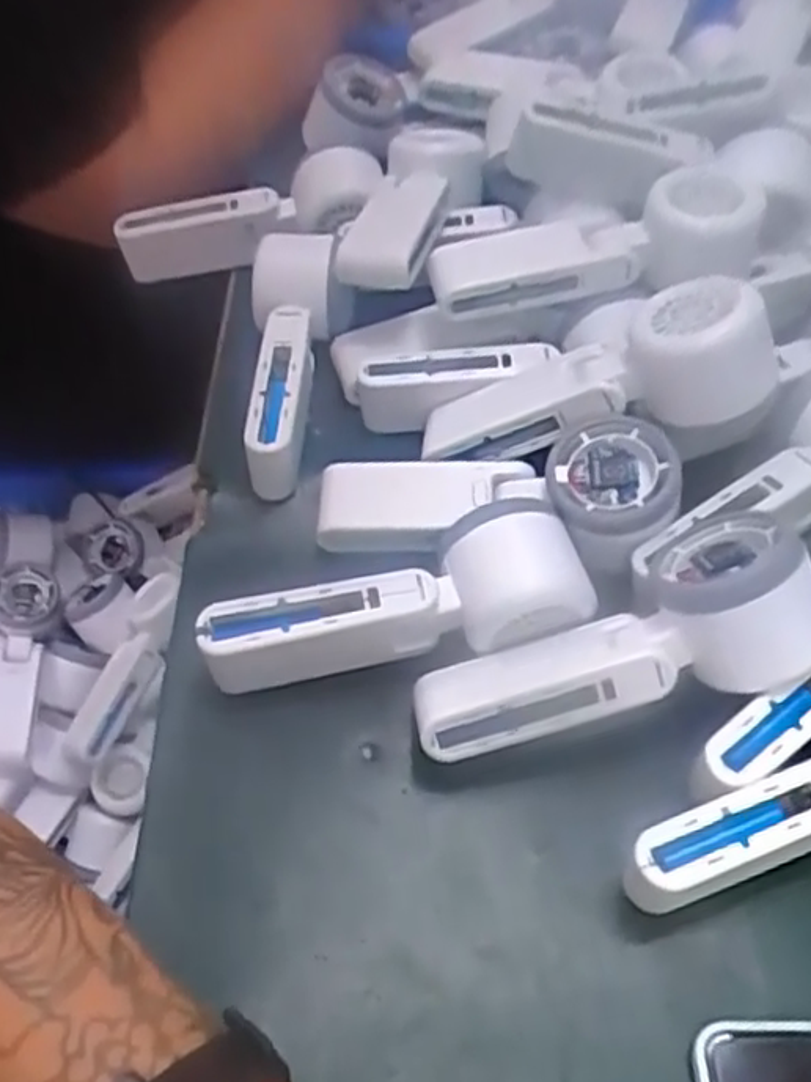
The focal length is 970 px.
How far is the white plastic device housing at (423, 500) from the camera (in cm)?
45.3
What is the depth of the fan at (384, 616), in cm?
42.5
